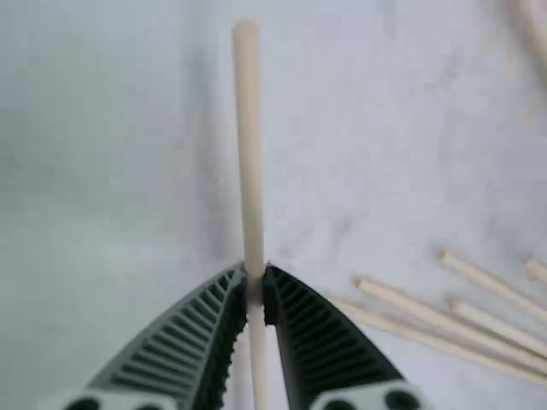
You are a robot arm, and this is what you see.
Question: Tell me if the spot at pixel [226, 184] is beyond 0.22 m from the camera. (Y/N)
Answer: N

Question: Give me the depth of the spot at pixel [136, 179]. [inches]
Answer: Approx. 4.4 in

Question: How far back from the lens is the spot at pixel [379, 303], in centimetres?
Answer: Approx. 14.8 cm

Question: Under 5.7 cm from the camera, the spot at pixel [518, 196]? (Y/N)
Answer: N

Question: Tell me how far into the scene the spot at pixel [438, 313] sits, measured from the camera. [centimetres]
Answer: Approx. 15.6 cm

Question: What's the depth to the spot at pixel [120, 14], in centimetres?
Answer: Approx. 9.1 cm

